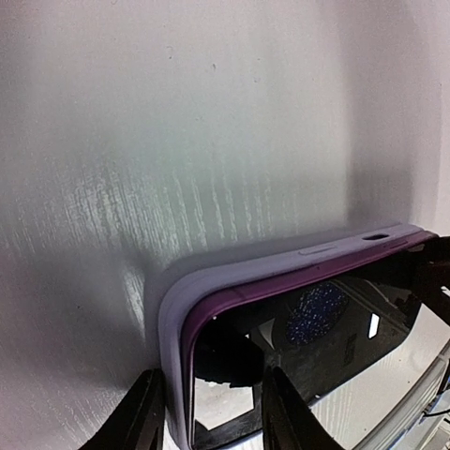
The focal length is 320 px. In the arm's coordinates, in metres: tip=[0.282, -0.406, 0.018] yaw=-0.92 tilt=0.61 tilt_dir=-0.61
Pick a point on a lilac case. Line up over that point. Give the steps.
Lilac case: at (207, 292)
Where the gripper would land: (211, 384)
Error right in the picture ≈ 0.000 m
Error up in the picture ≈ 0.034 m
Picture right, in the arm's axes = (cos(yaw), sin(yaw)) = (cos(-0.92), sin(-0.92)) = (0.606, -0.796)
Picture up, in the arm's axes = (-sin(yaw), cos(yaw)) = (0.796, 0.606)
Move = error right × picture right + error up × picture up = 0.000 × (0.606, -0.796) + 0.034 × (0.796, 0.606) = (0.027, 0.021) m
Goal = tip + move = (0.282, -0.406) + (0.027, 0.021) = (0.309, -0.385) m
Length of the move = √(0.027² + 0.021²) = 0.034 m
Already lined up (within 0.02 m)? 0.034 ≥ 0.02, so no
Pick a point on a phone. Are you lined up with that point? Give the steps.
Phone: at (318, 311)
Where the gripper would land: (211, 384)
Error right in the picture ≈ 0.038 m
Error up in the picture ≈ 0.019 m
Picture right, in the arm's axes = (cos(yaw), sin(yaw)) = (cos(-0.92), sin(-0.92)) = (0.606, -0.796)
Picture up, in the arm's axes = (-sin(yaw), cos(yaw)) = (0.796, 0.606)
Move = error right × picture right + error up × picture up = 0.038 × (0.606, -0.796) + 0.019 × (0.796, 0.606) = (0.038, -0.019) m
Goal = tip + move = (0.282, -0.406) + (0.038, -0.019) = (0.320, -0.425) m
Length of the move = √(0.038² + (-0.019)²) = 0.042 m
Lined up (within 0.02 m)? 0.042 ≥ 0.02, so no
